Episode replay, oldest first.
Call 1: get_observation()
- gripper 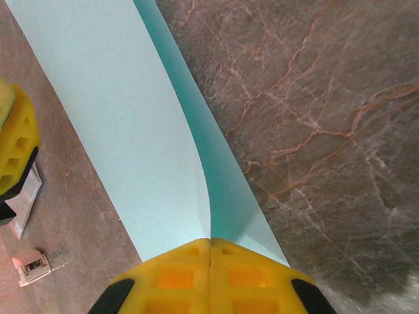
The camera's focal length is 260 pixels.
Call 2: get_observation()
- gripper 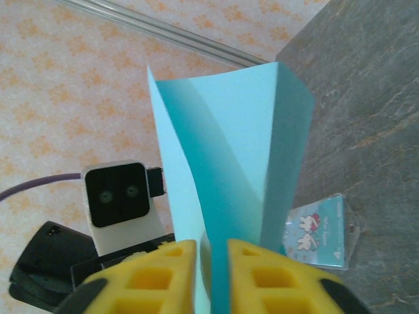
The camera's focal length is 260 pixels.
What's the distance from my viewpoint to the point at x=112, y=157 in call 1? 5.7 inches.
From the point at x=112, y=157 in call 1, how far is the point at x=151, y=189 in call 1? My estimate is 1.3 inches.
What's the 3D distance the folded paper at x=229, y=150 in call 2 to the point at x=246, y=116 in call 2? Looks like 0.7 inches.
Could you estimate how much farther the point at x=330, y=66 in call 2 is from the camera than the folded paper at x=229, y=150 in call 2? The point at x=330, y=66 in call 2 is farther by 12.2 inches.
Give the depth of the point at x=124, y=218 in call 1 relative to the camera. Its depth is about 6.2 inches.
